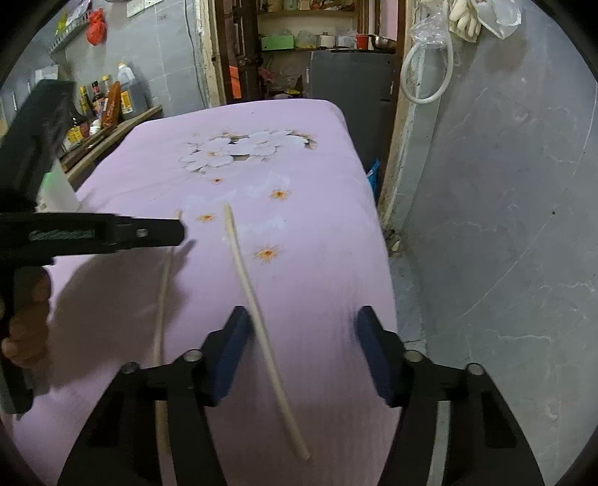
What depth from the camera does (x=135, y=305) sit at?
4.99 inches

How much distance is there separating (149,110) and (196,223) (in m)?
0.838

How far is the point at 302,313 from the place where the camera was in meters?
0.124

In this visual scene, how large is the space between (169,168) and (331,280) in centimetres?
26.1

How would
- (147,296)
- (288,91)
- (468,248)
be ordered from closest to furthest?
(147,296) → (468,248) → (288,91)

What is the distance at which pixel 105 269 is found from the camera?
0.476 ft

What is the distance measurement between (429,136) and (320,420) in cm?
95.8

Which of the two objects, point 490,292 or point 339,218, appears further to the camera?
point 490,292

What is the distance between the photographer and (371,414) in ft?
0.290

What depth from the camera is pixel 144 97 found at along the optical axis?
566 mm

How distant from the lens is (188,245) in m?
0.160

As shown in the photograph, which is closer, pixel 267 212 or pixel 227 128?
pixel 267 212

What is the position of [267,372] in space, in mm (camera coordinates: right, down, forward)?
(-17, 61, 104)

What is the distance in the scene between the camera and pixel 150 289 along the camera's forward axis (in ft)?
0.444

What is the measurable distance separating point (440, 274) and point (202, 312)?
32.48 inches

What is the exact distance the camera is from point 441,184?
69.7 cm

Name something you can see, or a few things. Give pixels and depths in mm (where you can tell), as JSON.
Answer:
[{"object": "grey marble floor", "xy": [504, 224]}, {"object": "dark cabinet", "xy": [351, 75], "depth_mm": 851}]

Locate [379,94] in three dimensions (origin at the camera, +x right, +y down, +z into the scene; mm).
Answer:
(406, -806, 923)
